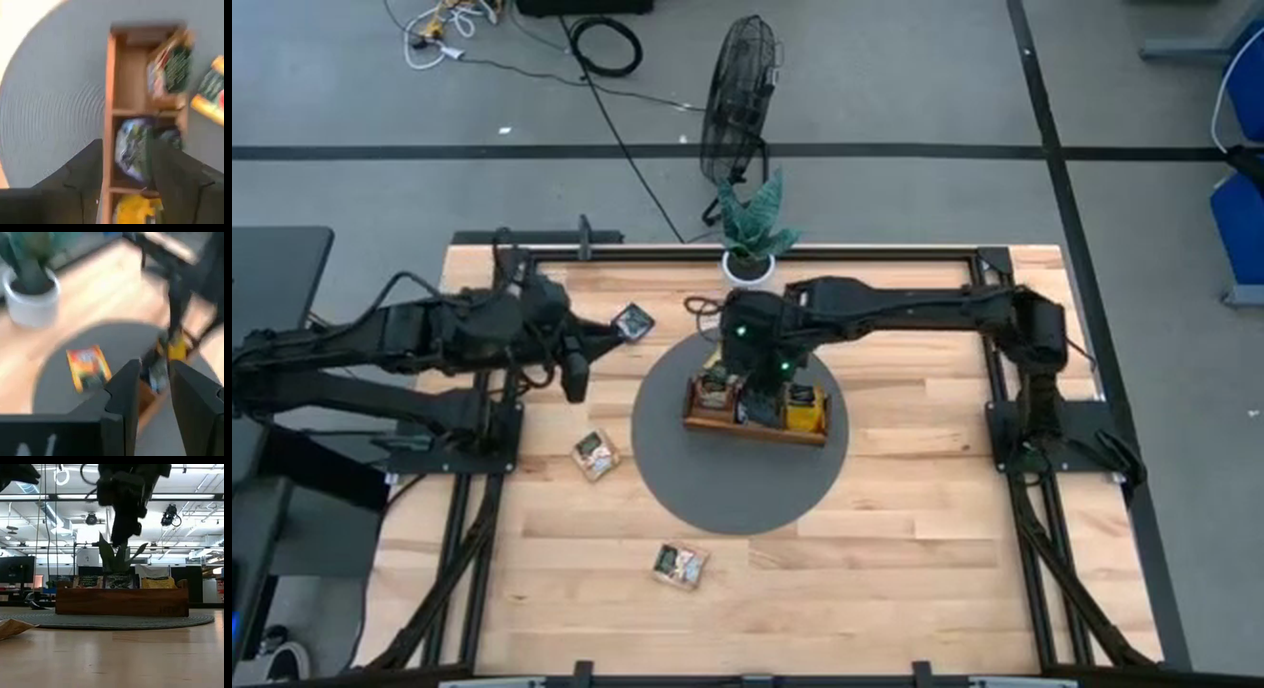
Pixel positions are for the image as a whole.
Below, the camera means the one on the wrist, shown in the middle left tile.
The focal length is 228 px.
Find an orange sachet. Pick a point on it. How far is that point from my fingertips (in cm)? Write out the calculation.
Where the fingertips would meet: pixel (156, 371), depth ≈ 11.0 cm
Orange sachet: pixel (88, 367), depth ≈ 41.5 cm
Forward = object depth - fingertip depth = 41.5 - 11.0 = 30.5 cm
Right of the fingertips ≈ -9.5 cm
Down from the fingertips ≈ 4.6 cm
Straight-line distance = √(forward² + right² + down²) = √(30.5² + (-9.5)² + 4.6²) = 32.3 cm
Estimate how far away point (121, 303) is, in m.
0.561
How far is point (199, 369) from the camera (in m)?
0.502
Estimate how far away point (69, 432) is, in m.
0.035
